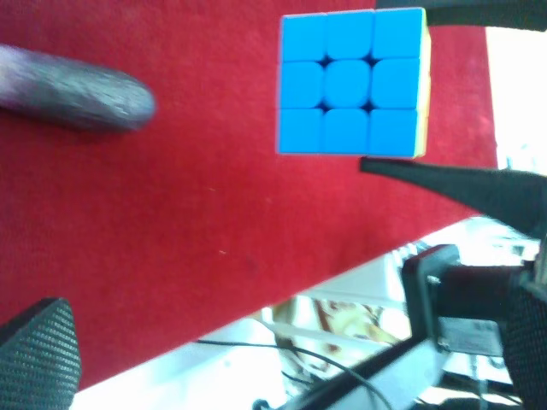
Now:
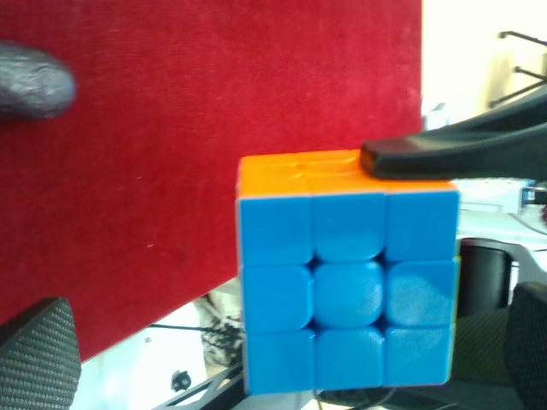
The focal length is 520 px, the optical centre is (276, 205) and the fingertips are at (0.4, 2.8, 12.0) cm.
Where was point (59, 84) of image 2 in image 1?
[140, 99]
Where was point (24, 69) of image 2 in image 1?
[110, 84]
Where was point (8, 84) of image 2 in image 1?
[97, 96]
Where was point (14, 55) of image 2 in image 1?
[102, 73]
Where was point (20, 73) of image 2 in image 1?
[107, 87]
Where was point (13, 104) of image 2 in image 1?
[101, 113]
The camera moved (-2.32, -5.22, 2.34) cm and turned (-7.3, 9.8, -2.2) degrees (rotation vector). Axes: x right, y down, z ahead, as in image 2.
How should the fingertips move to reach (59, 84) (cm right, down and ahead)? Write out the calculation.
Match in image 1: (140, 99)
Lens distortion: small
With the camera's turn undone = (140, 99) rotated by (7.3, -9.8, 2.2) degrees = (38, 11)
Parallax in y = 11 - 84 = -73 px
Pixels from centre = 11 - 205 = -194 px
Depth = (focal length * move down - pixels from centre * move ahead) / parallax = (520 * (-5.22) - (-194) * 2.34) / (-73) = (-2714.4 - (-453.96)) / (-73) = -2260.44 / (-73) = 31.0 cm
Right of the camera: about -12.8 cm
Down from the camera: about -7.1 cm
Offset = (right, down, depth) - fingertips = (-12.8, -7.1, 31.0) - (0.4, 2.8, 12.0) = (-13.2, -9.9, 19.0) cm
Between the fingers? no
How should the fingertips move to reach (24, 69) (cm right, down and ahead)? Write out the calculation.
Match in image 1: (110, 84)
Lens distortion: small
With the camera's turn undone = (110, 84) rotated by (7.3, -9.8, 2.2) degrees = (2, -10)
Parallax in y = -10 - 69 = -79 px
Pixels from centre = -10 - 205 = -215 px
Depth = (focal length * move down - pixels from centre * move ahead) / parallax = (520 * (-5.22) - (-215) * 2.34) / (-79) = (-2714.4 - (-503.1)) / (-79) = -2211.3 / (-79) = 28.0 cm
Right of the camera: about -13.4 cm
Down from the camera: about -7.3 cm
Offset = (right, down, depth) - fingertips = (-13.4, -7.3, 28.0) - (0.4, 2.8, 12.0) = (-13.8, -10.1, 16.0) cm
Between the fingers? no
